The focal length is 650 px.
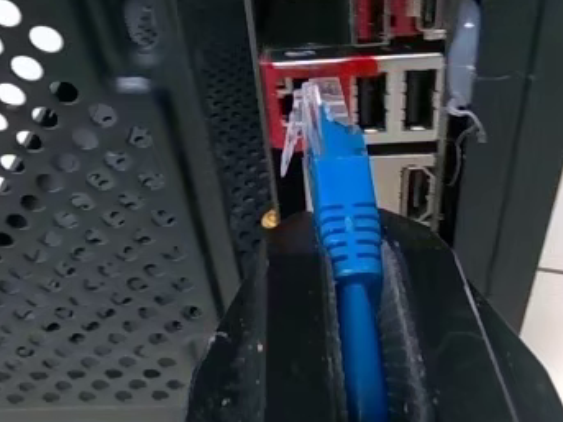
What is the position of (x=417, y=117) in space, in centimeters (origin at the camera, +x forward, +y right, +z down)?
(12.7, 2.7, -1.9)

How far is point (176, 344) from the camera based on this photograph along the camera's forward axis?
7.01 inches

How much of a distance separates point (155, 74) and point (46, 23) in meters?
0.021

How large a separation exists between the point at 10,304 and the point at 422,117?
11.2cm

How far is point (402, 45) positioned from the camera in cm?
11.7

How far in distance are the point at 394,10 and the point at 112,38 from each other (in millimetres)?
51

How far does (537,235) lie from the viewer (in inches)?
5.72

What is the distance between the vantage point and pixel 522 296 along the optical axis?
0.522 feet

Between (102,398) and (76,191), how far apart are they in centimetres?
8.3

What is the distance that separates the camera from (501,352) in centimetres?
6.5

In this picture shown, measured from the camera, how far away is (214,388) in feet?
0.212

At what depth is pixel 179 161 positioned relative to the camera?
13.3 centimetres

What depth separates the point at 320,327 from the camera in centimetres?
6.6

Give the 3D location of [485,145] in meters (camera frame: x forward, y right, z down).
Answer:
(0.129, 0.041, -0.013)

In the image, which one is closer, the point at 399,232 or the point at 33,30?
the point at 399,232

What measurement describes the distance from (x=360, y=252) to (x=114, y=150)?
2.76 inches

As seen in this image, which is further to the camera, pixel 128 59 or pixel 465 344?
pixel 128 59

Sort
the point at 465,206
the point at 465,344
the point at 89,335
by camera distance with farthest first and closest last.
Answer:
the point at 89,335
the point at 465,206
the point at 465,344

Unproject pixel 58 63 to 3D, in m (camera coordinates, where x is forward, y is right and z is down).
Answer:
(0.117, -0.041, -0.027)

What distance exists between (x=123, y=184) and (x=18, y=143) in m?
0.023

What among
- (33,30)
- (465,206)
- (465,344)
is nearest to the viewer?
(465,344)

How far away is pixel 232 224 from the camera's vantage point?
14.7 cm

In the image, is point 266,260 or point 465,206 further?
point 465,206
